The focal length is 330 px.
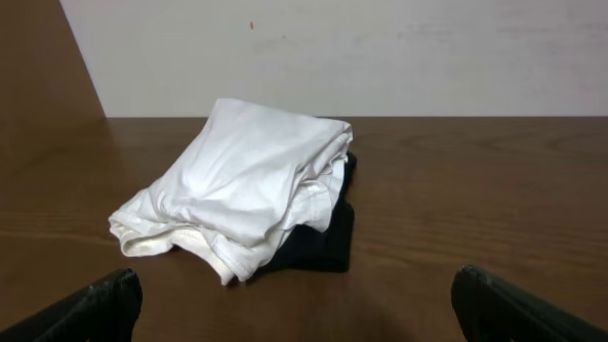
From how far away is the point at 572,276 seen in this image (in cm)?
29.0

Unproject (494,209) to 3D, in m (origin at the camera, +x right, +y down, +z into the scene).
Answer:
(0.211, 0.042, 0.371)

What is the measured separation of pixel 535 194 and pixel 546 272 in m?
0.13

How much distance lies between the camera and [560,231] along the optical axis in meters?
0.34

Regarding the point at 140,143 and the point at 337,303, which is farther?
the point at 140,143

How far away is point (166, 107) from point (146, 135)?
0.09 meters

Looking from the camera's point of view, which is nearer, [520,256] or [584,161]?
[520,256]

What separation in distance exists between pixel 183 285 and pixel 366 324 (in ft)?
0.55

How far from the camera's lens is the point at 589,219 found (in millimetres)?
349

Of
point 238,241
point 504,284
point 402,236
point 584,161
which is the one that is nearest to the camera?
point 504,284

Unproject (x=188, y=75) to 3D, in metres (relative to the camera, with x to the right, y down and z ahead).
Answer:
(-0.215, -0.178, 0.609)

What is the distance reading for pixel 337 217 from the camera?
33.2cm

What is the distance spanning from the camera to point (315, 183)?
12.69 inches

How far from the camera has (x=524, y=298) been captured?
74 millimetres

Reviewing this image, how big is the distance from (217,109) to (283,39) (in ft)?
0.72

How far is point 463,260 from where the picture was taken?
1.026ft

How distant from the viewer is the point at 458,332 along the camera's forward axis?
9.97 inches

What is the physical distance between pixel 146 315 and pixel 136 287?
223 millimetres

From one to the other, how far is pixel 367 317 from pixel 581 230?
0.799 ft

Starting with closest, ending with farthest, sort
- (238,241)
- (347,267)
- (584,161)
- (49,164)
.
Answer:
(238,241), (347,267), (584,161), (49,164)

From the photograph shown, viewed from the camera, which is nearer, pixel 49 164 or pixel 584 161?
pixel 584 161

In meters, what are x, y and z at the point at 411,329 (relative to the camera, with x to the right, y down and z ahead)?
(0.082, 0.122, 0.258)

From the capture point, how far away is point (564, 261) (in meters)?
0.30
